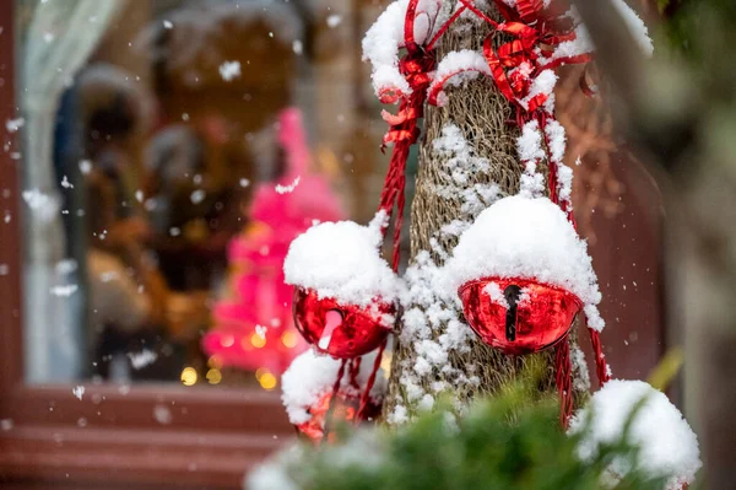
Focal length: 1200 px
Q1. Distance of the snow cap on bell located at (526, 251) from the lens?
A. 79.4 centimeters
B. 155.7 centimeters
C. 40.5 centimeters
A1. A.

